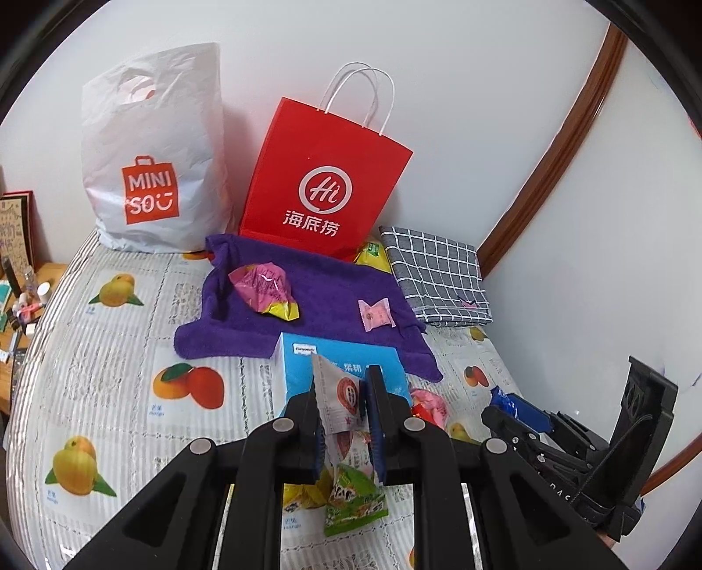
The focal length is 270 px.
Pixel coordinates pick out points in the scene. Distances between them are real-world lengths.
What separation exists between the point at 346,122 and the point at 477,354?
1.727 feet

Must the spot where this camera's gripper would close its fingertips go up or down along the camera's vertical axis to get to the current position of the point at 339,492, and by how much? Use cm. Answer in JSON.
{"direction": "down", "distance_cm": 13.5}

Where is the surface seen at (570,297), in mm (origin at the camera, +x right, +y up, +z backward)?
(598, 21, -538)

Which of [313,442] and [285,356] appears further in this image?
[285,356]

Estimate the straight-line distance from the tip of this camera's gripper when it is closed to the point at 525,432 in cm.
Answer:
14.8

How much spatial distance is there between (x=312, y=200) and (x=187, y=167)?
0.672 feet

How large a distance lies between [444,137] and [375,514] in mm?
663

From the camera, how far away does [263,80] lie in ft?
1.04

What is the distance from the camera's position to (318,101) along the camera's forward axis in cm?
37.2

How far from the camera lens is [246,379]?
11.49 inches

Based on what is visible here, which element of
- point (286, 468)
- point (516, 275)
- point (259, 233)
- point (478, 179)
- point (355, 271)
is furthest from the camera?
point (516, 275)

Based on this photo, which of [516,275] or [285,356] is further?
[516,275]

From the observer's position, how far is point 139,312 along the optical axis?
0.27 metres

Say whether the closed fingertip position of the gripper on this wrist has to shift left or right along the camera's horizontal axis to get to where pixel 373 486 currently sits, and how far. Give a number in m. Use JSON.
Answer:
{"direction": "right", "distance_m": 0.024}

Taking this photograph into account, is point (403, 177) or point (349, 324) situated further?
point (403, 177)

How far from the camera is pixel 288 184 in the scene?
37.9cm

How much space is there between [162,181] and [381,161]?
0.33 m

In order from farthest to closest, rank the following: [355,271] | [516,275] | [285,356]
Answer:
[516,275] → [355,271] → [285,356]

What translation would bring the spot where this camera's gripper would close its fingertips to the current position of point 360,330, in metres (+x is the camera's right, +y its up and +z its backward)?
(0.023, -0.007, -0.305)

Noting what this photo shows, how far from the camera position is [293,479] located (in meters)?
0.06

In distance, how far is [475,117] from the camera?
443 millimetres

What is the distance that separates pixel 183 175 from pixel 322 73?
0.945ft

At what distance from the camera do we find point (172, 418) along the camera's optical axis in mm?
215

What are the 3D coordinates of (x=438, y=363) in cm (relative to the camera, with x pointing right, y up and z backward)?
(17.0, -10.8, -47.0)

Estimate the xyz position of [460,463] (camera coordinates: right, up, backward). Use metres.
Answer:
(0.032, -0.044, -0.061)

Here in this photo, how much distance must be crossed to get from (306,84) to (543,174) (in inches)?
26.28

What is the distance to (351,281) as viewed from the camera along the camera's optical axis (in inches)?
20.30
